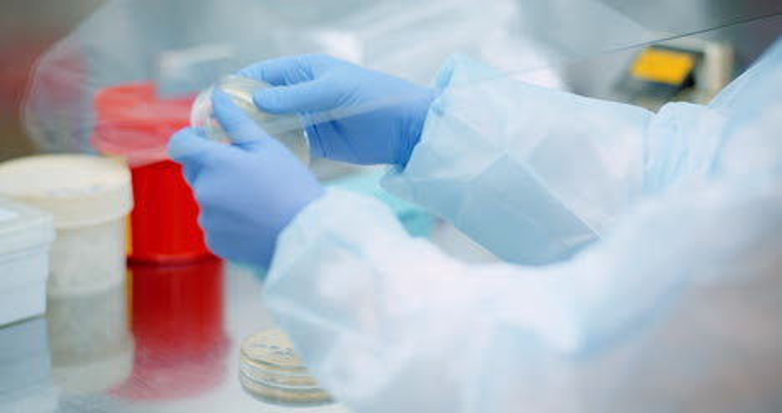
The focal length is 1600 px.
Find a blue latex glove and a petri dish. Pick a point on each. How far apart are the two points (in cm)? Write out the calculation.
Blue latex glove: at (345, 107), depth ~ 132.5 cm
Petri dish: at (246, 104), depth ~ 124.5 cm
Offset across the image ~ 7.4 cm
Depth offset = 132.5 - 124.5 = 8.0 cm
Distance = sqrt(offset across the image**2 + depth offset**2) = sqrt(7.4**2 + 8.0**2) = 10.9 cm
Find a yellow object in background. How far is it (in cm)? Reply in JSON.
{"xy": [664, 66], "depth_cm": 199.6}
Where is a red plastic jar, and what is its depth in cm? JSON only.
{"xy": [151, 171], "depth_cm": 157.9}
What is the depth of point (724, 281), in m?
1.06
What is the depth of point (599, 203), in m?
1.34
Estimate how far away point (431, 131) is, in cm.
138.0
